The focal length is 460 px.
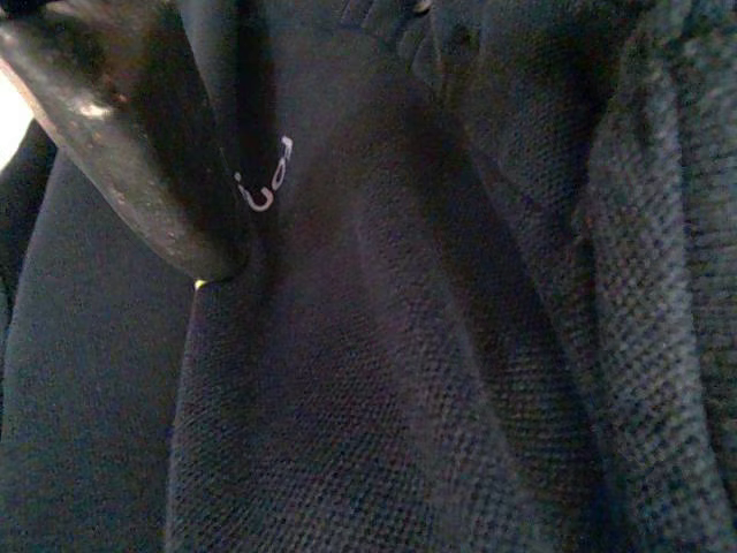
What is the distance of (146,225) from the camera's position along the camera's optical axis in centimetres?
7.2

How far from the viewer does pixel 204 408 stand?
0.256 feet

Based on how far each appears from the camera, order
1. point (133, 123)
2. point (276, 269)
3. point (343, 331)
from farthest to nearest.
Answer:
point (276, 269) → point (343, 331) → point (133, 123)

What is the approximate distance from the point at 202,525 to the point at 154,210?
0.047 meters

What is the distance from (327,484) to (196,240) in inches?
1.81

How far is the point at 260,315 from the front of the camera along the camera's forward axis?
0.094m

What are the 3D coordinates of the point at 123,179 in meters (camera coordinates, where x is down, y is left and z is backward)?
(-0.015, 0.033, -0.062)

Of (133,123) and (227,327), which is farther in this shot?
(227,327)

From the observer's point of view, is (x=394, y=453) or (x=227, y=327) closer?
(x=394, y=453)

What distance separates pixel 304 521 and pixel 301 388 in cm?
2.2

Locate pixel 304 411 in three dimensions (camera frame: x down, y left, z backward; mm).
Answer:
(20, 10, -74)

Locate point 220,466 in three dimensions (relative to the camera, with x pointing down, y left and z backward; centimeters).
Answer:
(2.8, 2.3, -7.1)

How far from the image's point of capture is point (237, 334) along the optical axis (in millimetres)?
90

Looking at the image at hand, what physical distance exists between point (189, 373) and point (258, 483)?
2.6 cm

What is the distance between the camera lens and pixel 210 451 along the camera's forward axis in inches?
2.88

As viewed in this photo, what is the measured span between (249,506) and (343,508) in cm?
1.5

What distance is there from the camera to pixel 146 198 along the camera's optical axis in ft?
0.214

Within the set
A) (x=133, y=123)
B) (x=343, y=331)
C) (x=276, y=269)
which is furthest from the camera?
(x=276, y=269)

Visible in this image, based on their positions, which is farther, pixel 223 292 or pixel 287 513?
pixel 223 292

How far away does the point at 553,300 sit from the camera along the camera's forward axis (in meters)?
0.061

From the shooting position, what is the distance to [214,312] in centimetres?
9.2

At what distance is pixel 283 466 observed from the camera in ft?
0.225
